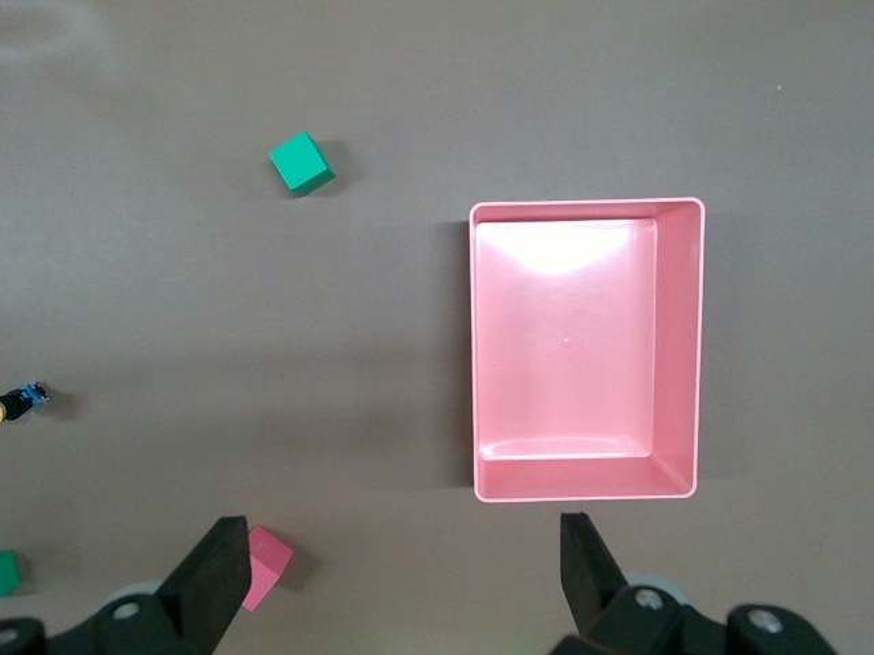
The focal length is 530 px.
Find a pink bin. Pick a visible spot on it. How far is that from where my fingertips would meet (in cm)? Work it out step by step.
Where the fingertips would meet: at (405, 521), depth ~ 16.4 cm
Pink bin: at (679, 341), depth ~ 59.2 cm
Forward = object depth - fingertip depth = 59.2 - 16.4 = 42.8 cm
Right of the fingertips ~ 27.9 cm
Down from the fingertips ~ -4.6 cm
Distance = sqrt(forward**2 + right**2 + down**2) = sqrt(42.8**2 + 27.9**2 + (-4.6)**2) = 51.3 cm
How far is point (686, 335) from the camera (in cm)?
57.8
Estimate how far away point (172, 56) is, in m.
0.624
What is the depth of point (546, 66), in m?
0.616
